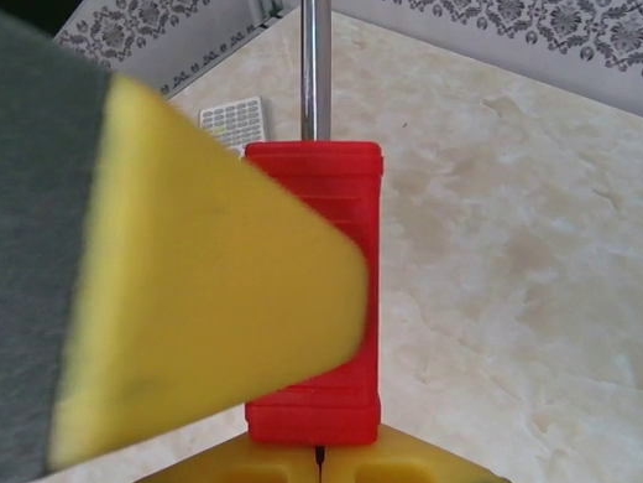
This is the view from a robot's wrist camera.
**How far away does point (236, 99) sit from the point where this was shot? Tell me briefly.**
Judging by eye, point (236, 99) is 0.620 meters from the camera.

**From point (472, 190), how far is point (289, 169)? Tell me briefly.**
From point (472, 190) to point (289, 169) it is 0.427 meters.

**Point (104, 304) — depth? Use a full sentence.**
Seen from the camera, point (104, 304) lies at a depth of 0.038 meters.

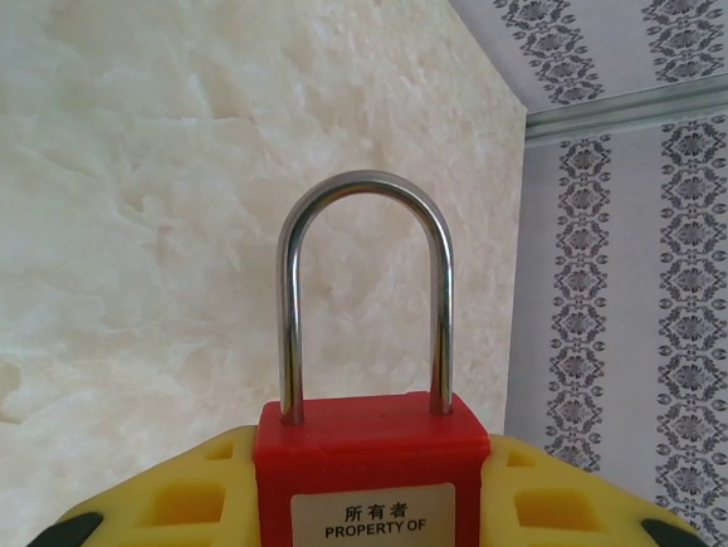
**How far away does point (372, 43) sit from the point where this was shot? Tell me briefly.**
Judging by eye, point (372, 43) is 0.419 meters from the camera.

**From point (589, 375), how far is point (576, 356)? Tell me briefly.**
From point (589, 375) to point (576, 356) it is 0.029 meters.

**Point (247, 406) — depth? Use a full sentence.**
Seen from the camera, point (247, 406) lies at a depth of 0.305 meters.

